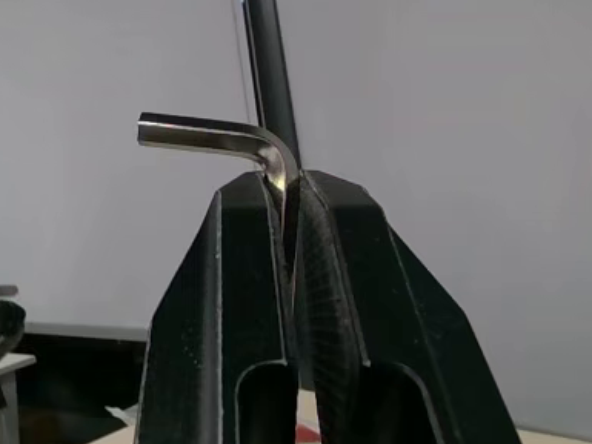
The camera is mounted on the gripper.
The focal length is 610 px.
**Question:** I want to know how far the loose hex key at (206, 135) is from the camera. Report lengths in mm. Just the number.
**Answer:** 103

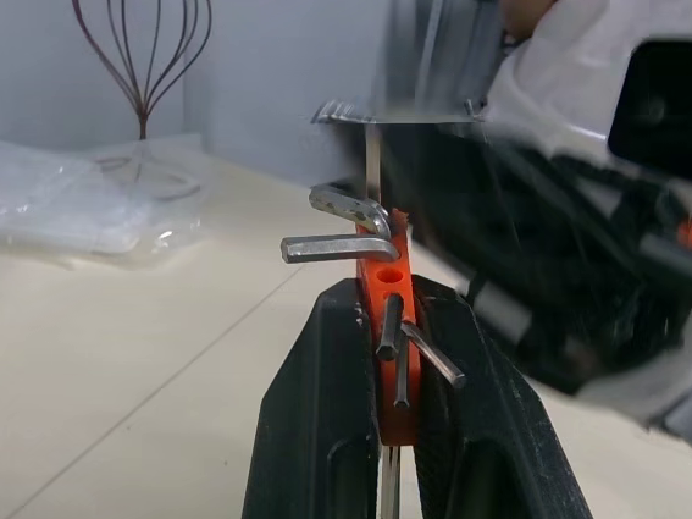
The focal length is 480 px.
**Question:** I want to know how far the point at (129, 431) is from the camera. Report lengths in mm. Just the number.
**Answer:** 298

